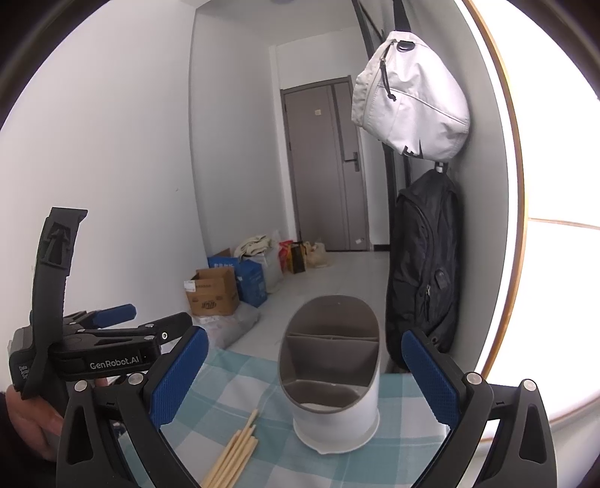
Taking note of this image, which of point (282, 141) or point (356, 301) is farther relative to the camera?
point (282, 141)

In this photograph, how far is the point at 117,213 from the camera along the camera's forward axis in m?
0.801

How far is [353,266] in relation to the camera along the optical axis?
6.860 feet

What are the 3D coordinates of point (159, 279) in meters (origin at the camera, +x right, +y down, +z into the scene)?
(-0.789, 0.101, 1.057)

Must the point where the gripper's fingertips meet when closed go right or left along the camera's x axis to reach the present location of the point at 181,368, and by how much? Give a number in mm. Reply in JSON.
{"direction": "left", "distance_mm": 50}

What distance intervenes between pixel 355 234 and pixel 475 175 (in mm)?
2270

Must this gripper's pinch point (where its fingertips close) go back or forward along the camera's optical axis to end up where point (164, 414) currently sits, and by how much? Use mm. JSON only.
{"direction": "back", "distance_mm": 74}

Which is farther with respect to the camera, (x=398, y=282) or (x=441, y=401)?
(x=398, y=282)

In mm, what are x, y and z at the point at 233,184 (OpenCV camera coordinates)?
(-582, -605, 1702)

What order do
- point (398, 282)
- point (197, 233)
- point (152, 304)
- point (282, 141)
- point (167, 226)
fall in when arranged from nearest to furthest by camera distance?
point (398, 282), point (152, 304), point (167, 226), point (197, 233), point (282, 141)

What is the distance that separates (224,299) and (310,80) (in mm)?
2509

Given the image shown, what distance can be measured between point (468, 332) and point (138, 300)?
4.226 feet

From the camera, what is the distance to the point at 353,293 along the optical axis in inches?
62.53

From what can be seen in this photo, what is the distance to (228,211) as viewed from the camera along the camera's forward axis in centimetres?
167.1

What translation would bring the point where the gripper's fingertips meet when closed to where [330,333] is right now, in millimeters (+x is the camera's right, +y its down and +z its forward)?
(29, 54, 147)

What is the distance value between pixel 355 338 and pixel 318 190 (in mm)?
2462

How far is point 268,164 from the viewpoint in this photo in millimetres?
2225

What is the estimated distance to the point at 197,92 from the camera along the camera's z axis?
118.2 centimetres

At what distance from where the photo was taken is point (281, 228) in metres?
2.522

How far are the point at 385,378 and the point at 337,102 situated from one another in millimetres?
2631

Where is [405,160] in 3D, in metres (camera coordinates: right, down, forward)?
(0.621, -0.631, 1.265)

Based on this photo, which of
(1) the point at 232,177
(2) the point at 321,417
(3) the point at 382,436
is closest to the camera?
(2) the point at 321,417

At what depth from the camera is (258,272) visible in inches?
60.24

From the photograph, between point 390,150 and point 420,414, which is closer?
point 420,414

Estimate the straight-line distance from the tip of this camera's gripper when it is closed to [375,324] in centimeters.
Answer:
12.9

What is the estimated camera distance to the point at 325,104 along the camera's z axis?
84.84 inches

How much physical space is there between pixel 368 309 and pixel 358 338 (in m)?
0.035
